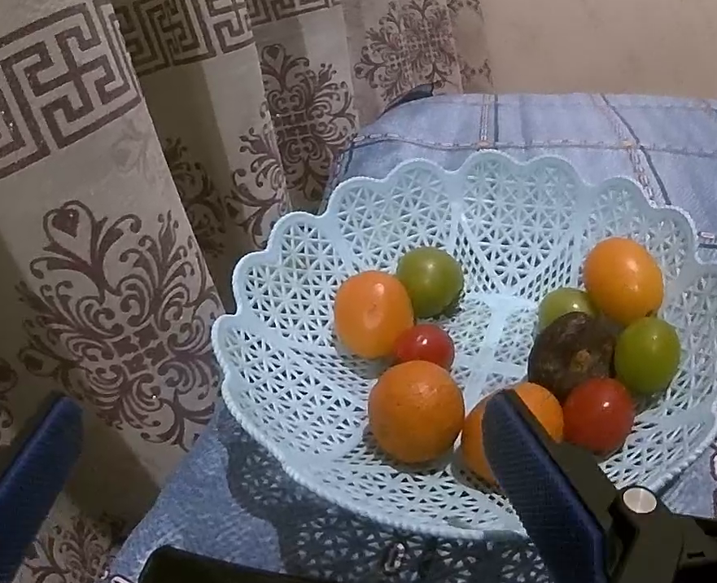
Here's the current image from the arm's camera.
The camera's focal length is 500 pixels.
The offset in depth of pixel 251,336 relative to pixel 498,529 is 0.092 metres.
Of the two, pixel 685,188 and pixel 115,221, the one nearest the camera is pixel 115,221.
The distance from pixel 685,188 to pixel 251,336 is 0.316 metres.
From the viewpoint of this photo, pixel 137,41 is 0.254 metres away.
Pixel 498,529 and pixel 137,41 sit about 0.303 metres from each other.
Relative to the camera, pixel 449,46 sits at a depth of 0.684 metres.
Pixel 639,405 lies at roughly 0.177 metres from the camera.
